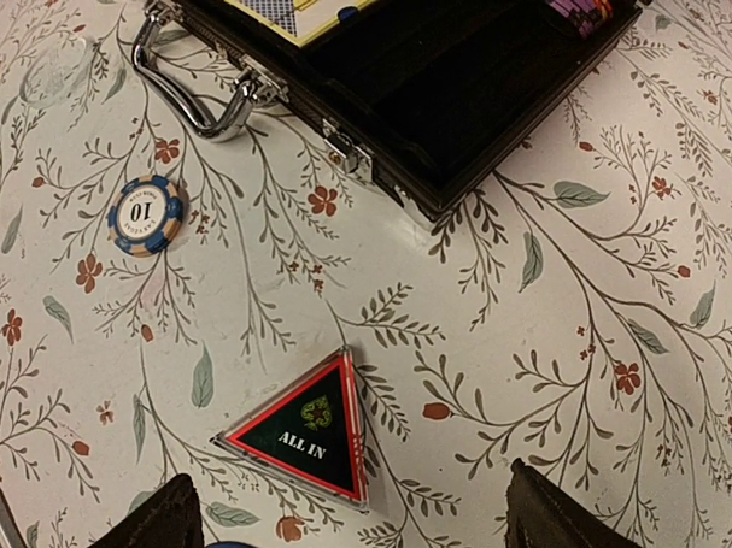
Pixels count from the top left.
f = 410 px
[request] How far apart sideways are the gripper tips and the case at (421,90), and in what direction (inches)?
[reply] 1.2 inches right
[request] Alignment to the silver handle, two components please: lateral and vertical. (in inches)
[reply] 1.7 inches left, 3.7 inches up
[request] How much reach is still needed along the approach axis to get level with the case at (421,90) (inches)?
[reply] about 4.9 inches
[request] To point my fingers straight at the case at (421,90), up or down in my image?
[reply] up
